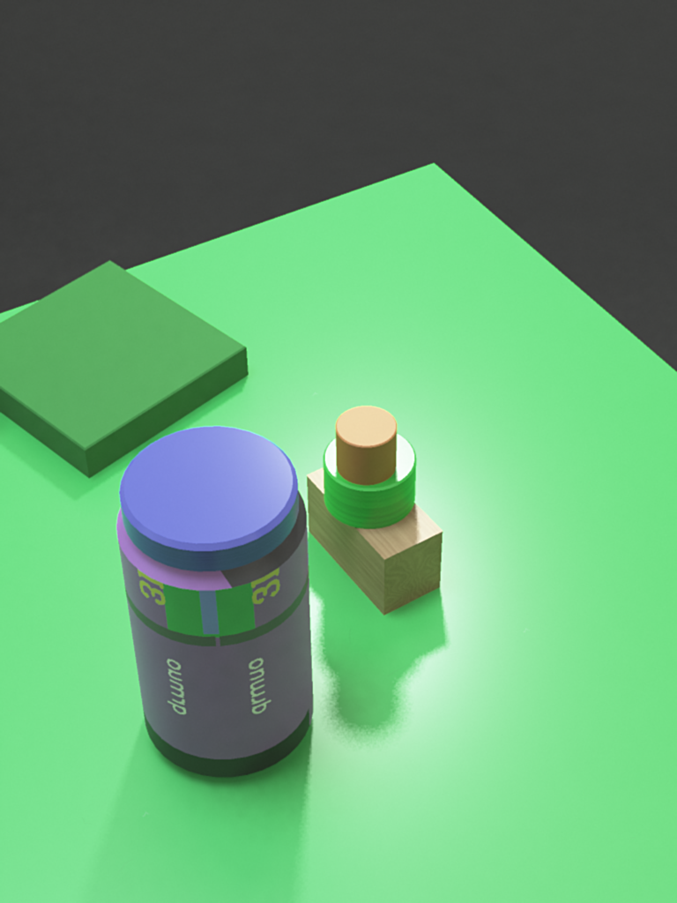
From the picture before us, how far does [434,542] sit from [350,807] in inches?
5.16

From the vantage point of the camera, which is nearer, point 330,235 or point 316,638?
point 316,638

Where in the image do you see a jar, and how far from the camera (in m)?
(218, 599), 0.612 m

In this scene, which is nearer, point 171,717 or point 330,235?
point 171,717

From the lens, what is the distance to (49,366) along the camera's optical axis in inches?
33.94

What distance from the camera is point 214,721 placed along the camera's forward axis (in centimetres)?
66.2

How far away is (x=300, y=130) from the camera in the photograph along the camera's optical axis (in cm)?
253.5

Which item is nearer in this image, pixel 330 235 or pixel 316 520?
pixel 316 520

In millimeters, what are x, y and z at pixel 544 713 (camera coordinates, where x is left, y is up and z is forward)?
(-90, -115, 718)

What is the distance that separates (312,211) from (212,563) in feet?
1.447

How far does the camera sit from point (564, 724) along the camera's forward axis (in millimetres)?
713

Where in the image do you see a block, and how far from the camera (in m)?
[380, 553], 0.737 m

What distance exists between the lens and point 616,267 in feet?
7.438

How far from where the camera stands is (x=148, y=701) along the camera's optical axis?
0.679 meters

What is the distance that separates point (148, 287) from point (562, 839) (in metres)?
0.399

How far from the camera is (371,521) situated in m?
0.744

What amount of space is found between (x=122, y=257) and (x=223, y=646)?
1.721 metres

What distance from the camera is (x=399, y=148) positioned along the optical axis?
8.180 ft

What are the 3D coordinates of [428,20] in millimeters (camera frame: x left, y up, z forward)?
(-154, 733, 2783)
